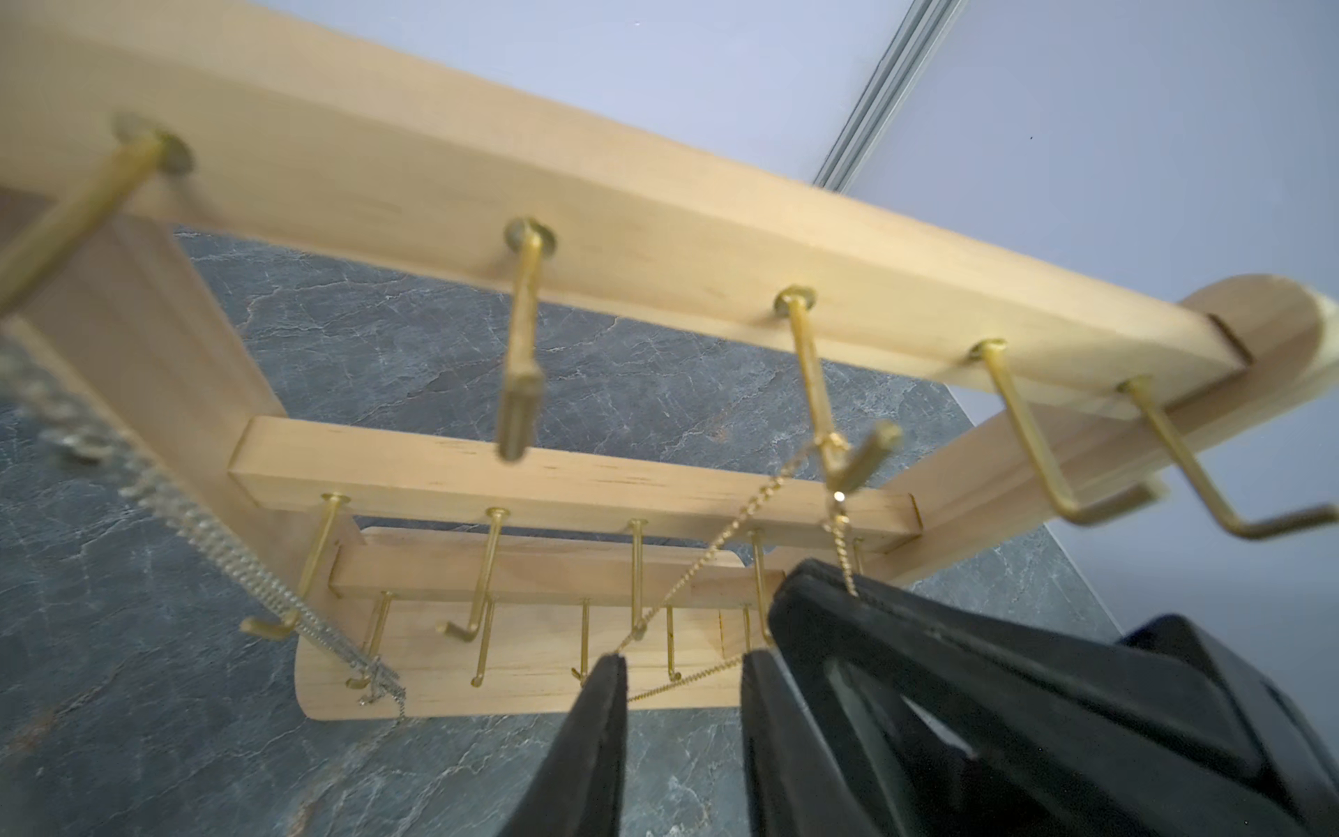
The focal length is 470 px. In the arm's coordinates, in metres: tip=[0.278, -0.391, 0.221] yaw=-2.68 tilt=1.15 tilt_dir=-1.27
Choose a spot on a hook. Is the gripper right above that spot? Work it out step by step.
Hook: at (812, 377)
Spot straight below the gripper: (548, 750)
Offset right in the image ≈ -0.001 m
Offset up in the image ≈ 0.026 m
Image right, in the arm's axes = (cos(yaw), sin(yaw)) = (cos(-2.68), sin(-2.68)) = (-0.895, -0.445)
Image up, in the arm's axes = (-sin(yaw), cos(yaw)) = (0.445, -0.895)
Move = offset right × image right + offset up × image up = -0.001 × (-0.895, -0.445) + 0.026 × (0.445, -0.895) = (0.012, -0.023) m
Target = tip + move = (0.278, -0.391) + (0.012, -0.023) = (0.290, -0.414) m
Distance to move = √(0.012² + (-0.023)²) = 0.026 m
Lined up (within 0.02 m)? 0.026 ≥ 0.02, so no
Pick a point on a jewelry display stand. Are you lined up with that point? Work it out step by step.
Jewelry display stand: at (653, 239)
Spot straight below the gripper: (548, 750)
Offset right in the image ≈ -0.024 m (measured parallel to the ground, though from here the point appears right of the landing spot)
Offset up in the image ≈ 0.041 m
Image right, in the arm's axes = (cos(yaw), sin(yaw)) = (cos(-2.68), sin(-2.68)) = (-0.895, -0.445)
Image up, in the arm's axes = (-sin(yaw), cos(yaw)) = (0.445, -0.895)
Move = offset right × image right + offset up × image up = -0.024 × (-0.895, -0.445) + 0.041 × (0.445, -0.895) = (0.040, -0.026) m
Target = tip + move = (0.278, -0.391) + (0.040, -0.026) = (0.318, -0.417) m
Distance to move = √(0.040² + (-0.026)²) = 0.048 m
Lined up (within 0.02 m)? 0.048 ≥ 0.02, so no
